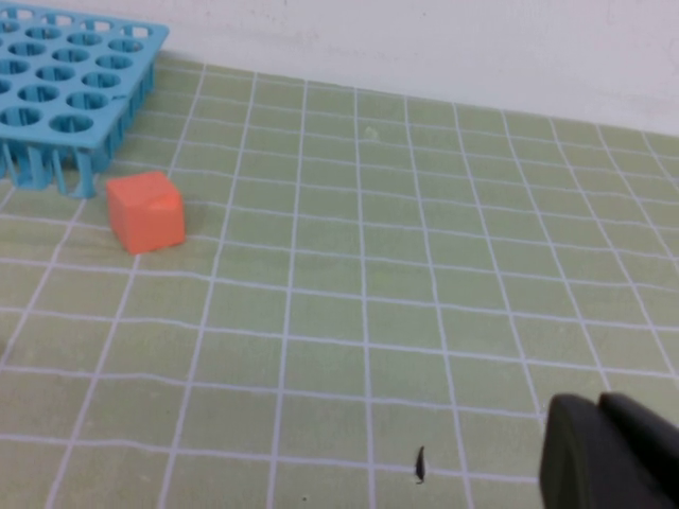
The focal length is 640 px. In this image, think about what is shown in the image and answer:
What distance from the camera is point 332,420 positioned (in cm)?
33.9

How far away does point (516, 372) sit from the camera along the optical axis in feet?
1.265

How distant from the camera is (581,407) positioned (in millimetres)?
106

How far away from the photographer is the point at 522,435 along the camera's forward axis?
351mm

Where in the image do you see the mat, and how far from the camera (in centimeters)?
[424, 266], 44.9 centimeters

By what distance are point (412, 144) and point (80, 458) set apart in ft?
1.272

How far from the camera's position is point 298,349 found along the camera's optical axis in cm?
37.3

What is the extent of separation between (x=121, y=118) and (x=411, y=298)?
271 mm

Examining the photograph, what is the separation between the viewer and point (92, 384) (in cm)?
33.5

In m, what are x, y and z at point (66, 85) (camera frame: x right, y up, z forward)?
(-0.193, 0.131, 0.473)

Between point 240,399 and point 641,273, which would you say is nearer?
point 240,399

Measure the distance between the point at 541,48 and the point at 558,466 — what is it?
0.603 meters

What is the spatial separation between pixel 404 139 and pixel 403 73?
0.102m

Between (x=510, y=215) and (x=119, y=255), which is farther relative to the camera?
(x=510, y=215)

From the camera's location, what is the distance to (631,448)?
0.092 meters

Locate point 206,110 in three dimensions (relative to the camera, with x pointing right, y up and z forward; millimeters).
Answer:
(-109, 136, 566)

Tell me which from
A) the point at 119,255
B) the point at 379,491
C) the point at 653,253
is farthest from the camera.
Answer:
the point at 653,253

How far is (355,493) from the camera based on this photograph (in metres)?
0.310
